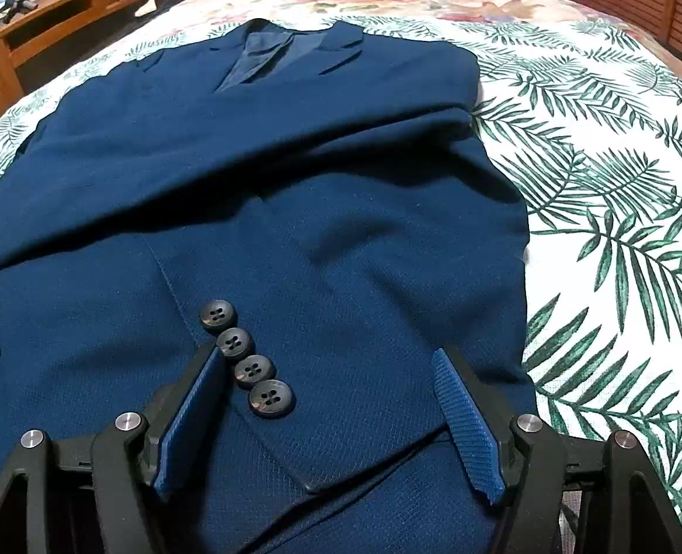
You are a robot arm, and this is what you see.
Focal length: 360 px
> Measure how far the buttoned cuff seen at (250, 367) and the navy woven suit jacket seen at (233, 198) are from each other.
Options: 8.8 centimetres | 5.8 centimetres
8.8 centimetres
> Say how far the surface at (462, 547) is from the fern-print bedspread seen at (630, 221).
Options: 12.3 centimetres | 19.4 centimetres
19.4 centimetres
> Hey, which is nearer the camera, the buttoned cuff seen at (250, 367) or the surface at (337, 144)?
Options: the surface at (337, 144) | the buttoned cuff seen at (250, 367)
the buttoned cuff seen at (250, 367)
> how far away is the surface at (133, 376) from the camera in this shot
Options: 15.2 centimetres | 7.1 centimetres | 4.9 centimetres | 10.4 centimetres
10.4 centimetres
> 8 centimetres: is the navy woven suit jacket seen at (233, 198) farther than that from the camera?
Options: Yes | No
Yes
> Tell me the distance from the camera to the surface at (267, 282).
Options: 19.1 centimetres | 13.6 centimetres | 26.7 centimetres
13.6 centimetres
